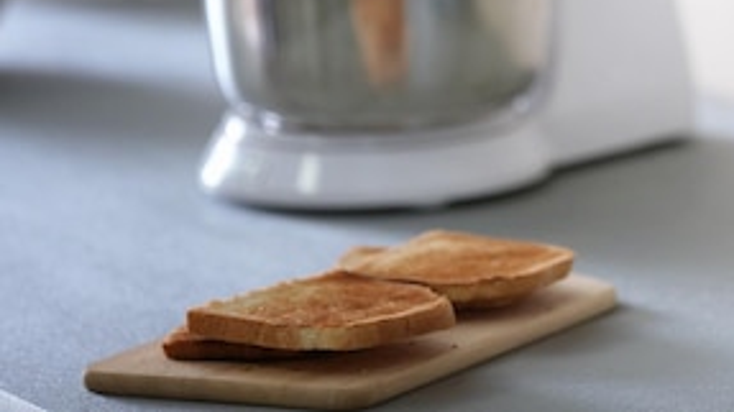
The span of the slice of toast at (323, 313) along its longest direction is 11.8 cm.
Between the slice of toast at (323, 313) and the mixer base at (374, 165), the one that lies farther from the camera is the mixer base.
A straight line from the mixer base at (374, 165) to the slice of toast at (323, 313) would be 26.4 cm long.
